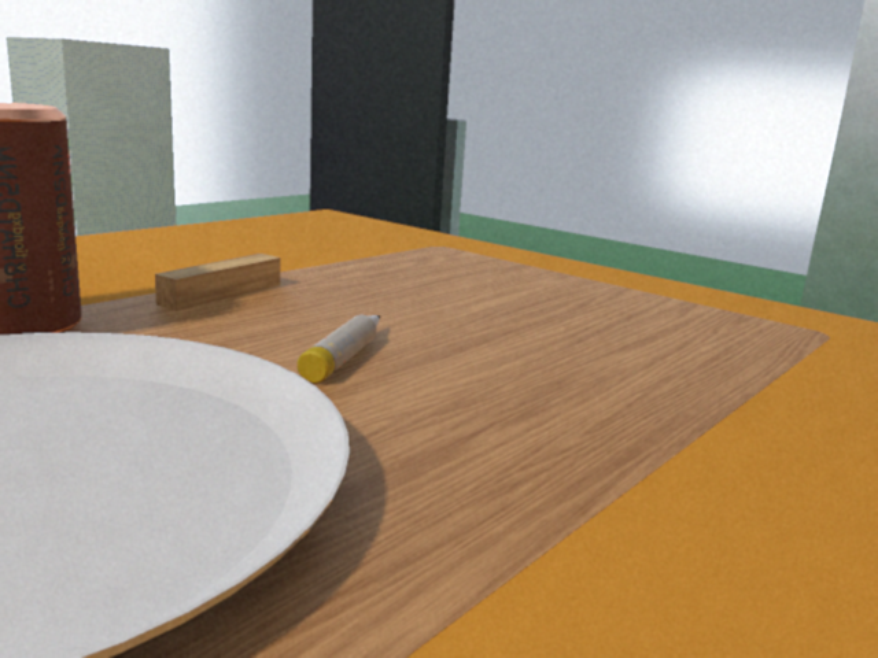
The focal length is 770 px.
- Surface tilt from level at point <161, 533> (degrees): 0
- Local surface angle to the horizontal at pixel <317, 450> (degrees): 32
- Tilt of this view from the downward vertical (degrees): 73
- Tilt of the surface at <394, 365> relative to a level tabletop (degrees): 0
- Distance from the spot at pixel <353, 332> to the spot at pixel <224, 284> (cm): 12.8
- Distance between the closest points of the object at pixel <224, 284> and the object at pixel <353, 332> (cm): 10.4
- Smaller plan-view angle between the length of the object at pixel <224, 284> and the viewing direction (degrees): 31
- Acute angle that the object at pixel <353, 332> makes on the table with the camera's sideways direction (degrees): 75
